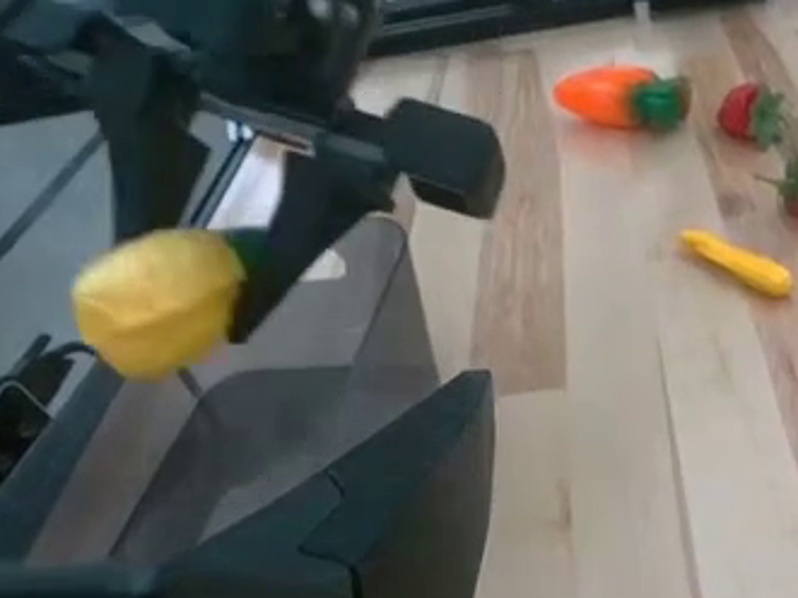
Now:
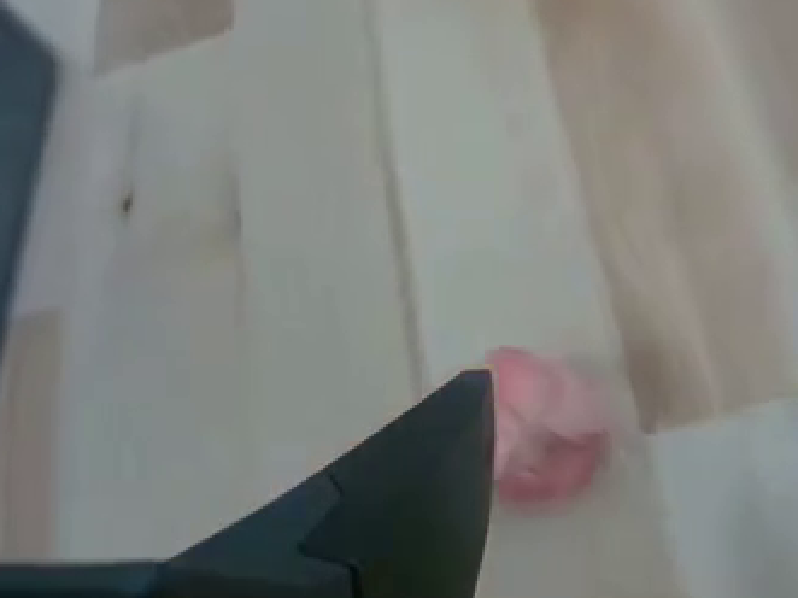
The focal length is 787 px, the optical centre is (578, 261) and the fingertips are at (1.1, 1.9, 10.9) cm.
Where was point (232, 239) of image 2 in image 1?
[565, 532]
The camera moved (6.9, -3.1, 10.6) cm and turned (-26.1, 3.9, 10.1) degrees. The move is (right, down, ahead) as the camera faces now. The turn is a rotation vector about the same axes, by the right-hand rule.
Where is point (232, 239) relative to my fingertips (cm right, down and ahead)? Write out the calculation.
Match in image 1: (565, 532)
Lens distortion: small
With the camera's turn undone = (565, 532) rotated by (26.1, -3.9, -10.1) degrees = (527, 168)
Disparity in x = 527 − 232 = 295 px
Pixels from centre = 527 − 578 = -51 px
Depth = (focal length × move right − pixels from centre × move ahead) ÷ disparity = (787 × 6.9 − (-51) × 10.6) ÷ 295 = (5430.3 − (-540.6)) ÷ 295 = 5970.9 ÷ 295 = 20.2 cm
Right of the camera = (x − centre x) × depth ÷ focal length = (232 − 578) × 20.2 ÷ 787 = -8.9 cm
Down from the camera = (y − centre y) × depth ÷ focal length = (239 − 261) × 20.2 ÷ 787 = -0.6 cm
From the fingertips = (right, down, depth) − fingertips = (-8.9, -0.6, 20.2) − (1.1, 1.9, 10.9) = (-10.0, -2.5, 9.3) cm
If I closed now, would that point be between the fingertips? no
